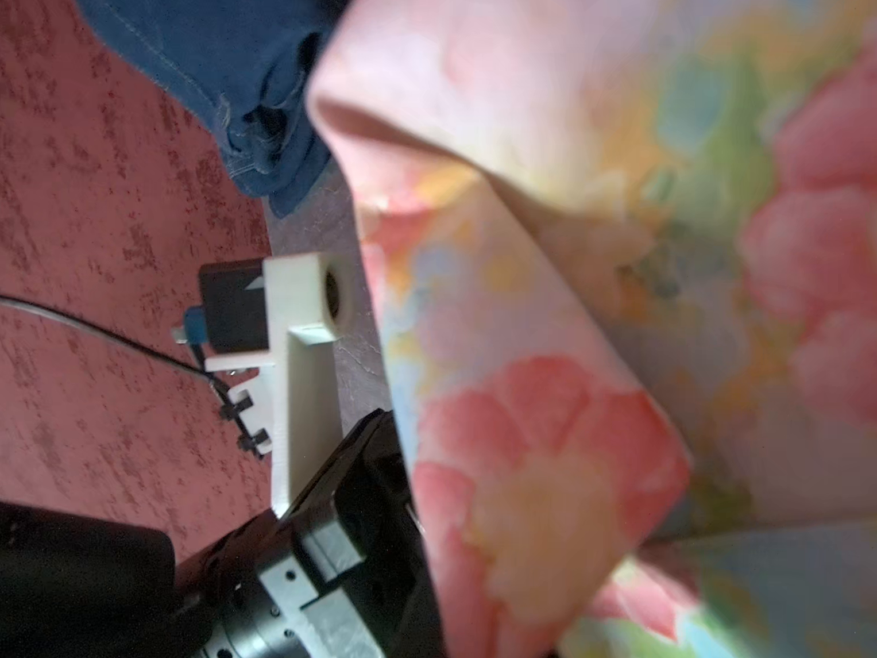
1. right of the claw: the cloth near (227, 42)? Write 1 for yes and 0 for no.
0
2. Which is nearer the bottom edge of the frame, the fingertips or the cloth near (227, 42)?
the fingertips
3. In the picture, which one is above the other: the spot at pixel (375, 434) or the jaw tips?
the spot at pixel (375, 434)
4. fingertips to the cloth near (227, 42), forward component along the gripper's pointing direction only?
0.163 metres
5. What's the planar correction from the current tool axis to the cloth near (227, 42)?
left by 0.120 metres, up by 0.116 metres
